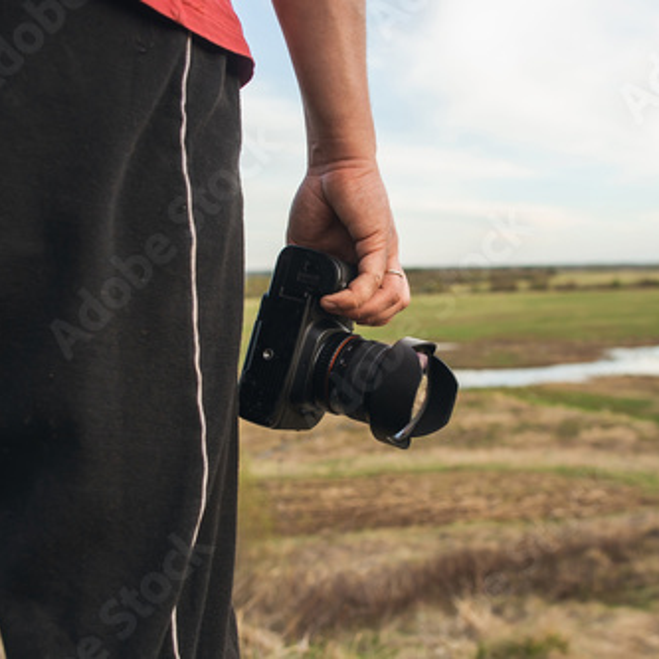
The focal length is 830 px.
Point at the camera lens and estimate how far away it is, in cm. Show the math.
Position in the image: (384, 384)
Edges: (315, 365), (452, 406)
Apparent size = √((452 - 315)² + (406 - 365)²) = 143 px
Real size ≈ 11.0 cm
Depth = focal length × real size / apparent size = 830 × 11.0 / 143 = 63.8 cm
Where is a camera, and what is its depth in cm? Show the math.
Position in the image: (335, 361)
Edges: (258, 315), (446, 424)
Apparent size = √((446 - 258)² + (424 - 315)²) = 217 px
Real size ≈ 16.8 cm
Depth = focal length × real size / apparent size = 830 × 16.8 / 217 = 64.3 cm
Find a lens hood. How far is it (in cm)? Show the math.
Position in the image: (404, 392)
Edges: (394, 446), (426, 341)
Apparent size = √((426 - 394)² + (446 - 341)²) = 110 px
Real size ≈ 8.4 cm
Depth = focal length × real size / apparent size = 830 × 8.4 / 110 = 63.4 cm
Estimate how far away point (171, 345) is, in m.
0.461
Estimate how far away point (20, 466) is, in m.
0.430
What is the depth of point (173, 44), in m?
0.465
